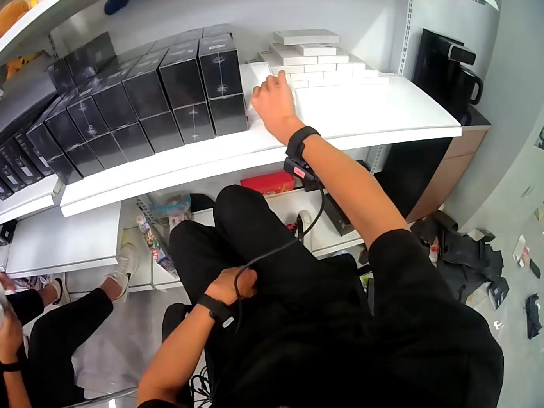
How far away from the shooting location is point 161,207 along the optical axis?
1082 millimetres

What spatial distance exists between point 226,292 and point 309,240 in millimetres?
603

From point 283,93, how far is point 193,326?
17.91 inches

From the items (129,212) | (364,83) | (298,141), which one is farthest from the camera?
(129,212)

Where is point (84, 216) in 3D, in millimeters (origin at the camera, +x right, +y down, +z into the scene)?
(-721, 43, 716)

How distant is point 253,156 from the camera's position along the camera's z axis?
0.510 meters

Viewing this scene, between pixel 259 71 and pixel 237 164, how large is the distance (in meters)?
0.259

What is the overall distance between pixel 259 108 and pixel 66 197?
52.8cm

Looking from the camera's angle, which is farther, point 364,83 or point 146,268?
point 146,268

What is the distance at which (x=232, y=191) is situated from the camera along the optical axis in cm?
60.3

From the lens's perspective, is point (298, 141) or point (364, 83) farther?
point (364, 83)

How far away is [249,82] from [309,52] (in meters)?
0.217

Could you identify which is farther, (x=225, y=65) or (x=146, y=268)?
(x=146, y=268)

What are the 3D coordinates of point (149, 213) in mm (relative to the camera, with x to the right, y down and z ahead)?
(-596, 43, 1061)

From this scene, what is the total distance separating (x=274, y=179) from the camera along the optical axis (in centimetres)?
121.9

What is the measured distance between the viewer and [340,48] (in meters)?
0.776

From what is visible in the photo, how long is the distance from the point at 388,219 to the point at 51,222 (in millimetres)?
1149

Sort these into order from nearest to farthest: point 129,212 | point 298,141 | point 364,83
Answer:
point 298,141 < point 364,83 < point 129,212

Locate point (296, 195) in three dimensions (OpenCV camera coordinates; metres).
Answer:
(0.123, -0.041, 1.201)

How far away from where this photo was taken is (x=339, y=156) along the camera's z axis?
13.49 inches

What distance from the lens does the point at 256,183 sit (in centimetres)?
121.0

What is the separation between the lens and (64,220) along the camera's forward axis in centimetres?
70.2

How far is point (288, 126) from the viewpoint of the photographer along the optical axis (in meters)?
0.413
